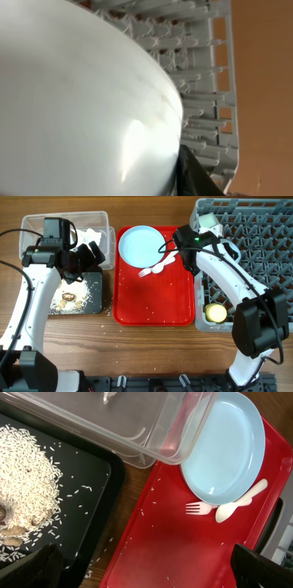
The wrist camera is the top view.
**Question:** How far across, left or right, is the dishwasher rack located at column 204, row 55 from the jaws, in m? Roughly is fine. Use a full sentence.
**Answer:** The left-right offset of the dishwasher rack located at column 204, row 55 with respect to the end effector is 0.09 m to the right.

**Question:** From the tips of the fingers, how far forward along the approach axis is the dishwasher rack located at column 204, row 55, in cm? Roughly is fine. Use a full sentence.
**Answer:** To be level with the dishwasher rack located at column 204, row 55, the gripper must still advance 37 cm.

